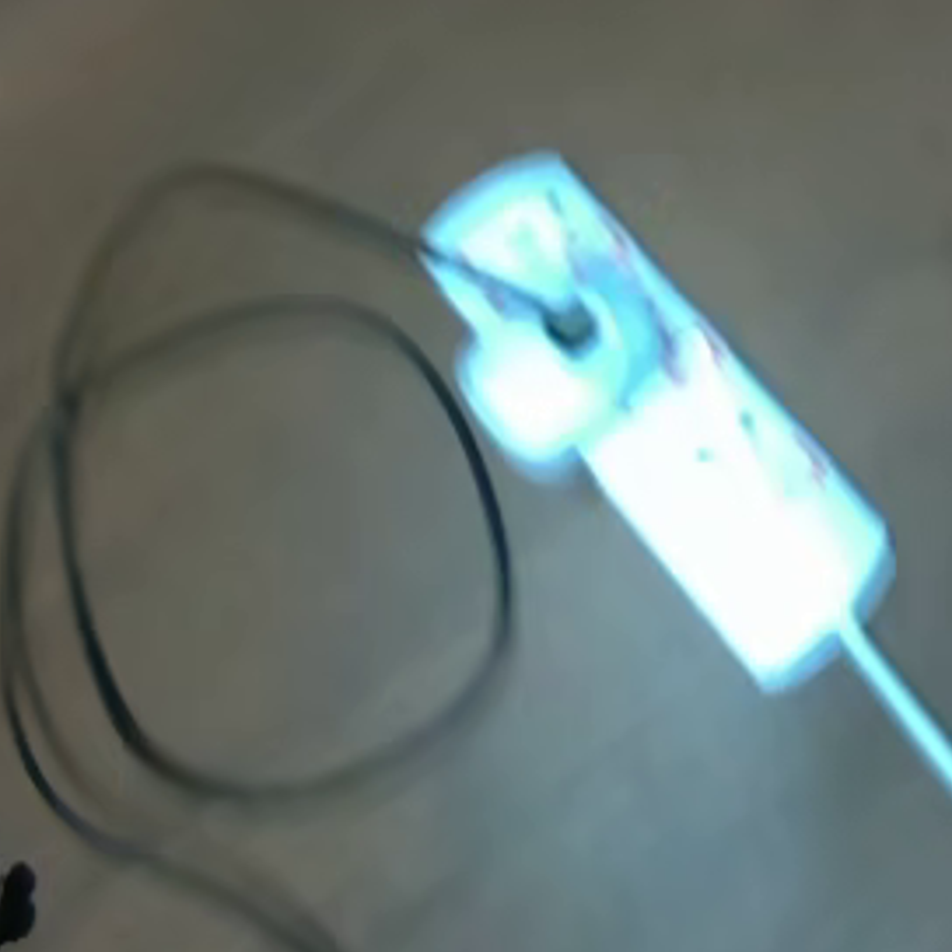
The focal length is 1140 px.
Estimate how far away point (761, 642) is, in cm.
38.6
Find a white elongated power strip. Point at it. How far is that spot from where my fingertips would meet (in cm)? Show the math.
Where the fingertips would meet: at (547, 887), depth ≈ 9.5 cm
White elongated power strip: at (642, 404), depth ≈ 40.6 cm
Ahead = object depth − fingertip depth = 40.6 − 9.5 = 31.1 cm
Right of the fingertips ≈ 3.3 cm
Down from the fingertips ≈ -5.8 cm
Total distance = √(ahead² + right² + down²) = √(31.1² + 3.3² + (-5.8)²) = 31.8 cm
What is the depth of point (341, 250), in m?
0.475
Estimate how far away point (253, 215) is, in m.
0.487
